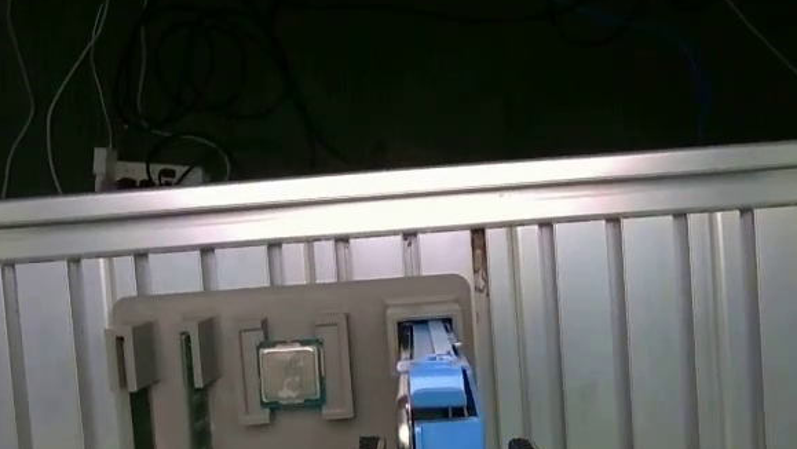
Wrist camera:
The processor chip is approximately 0.035 meters in width.
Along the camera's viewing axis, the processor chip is 0.300 meters out.
